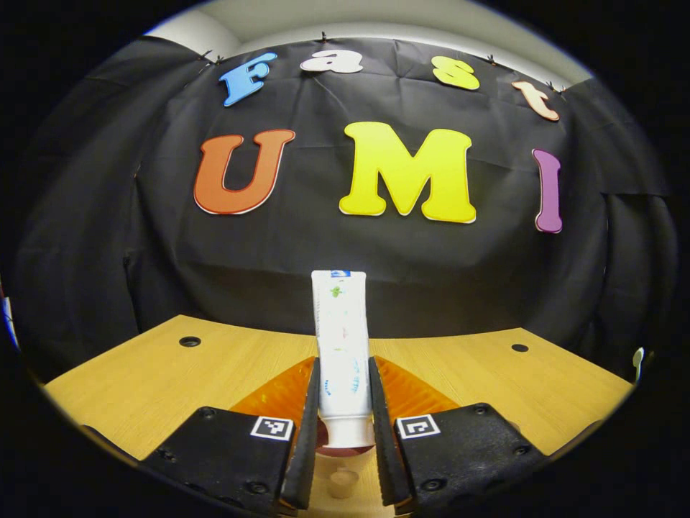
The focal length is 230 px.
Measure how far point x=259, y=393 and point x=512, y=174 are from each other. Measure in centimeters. Approx. 74.0cm
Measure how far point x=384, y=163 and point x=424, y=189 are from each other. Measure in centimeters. Approx. 12.0cm
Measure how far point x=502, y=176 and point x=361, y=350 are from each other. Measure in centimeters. Approx. 64.8cm
